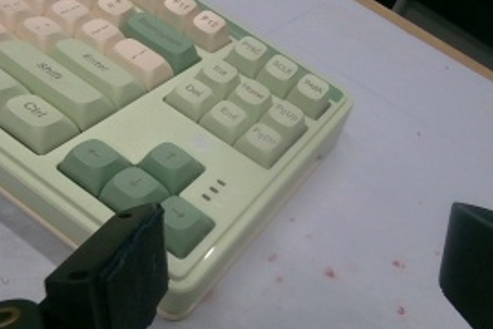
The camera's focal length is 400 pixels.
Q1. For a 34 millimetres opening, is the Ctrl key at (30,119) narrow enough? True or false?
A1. true

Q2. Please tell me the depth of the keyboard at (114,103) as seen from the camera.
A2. Roughly 165 millimetres from the viewpoint.

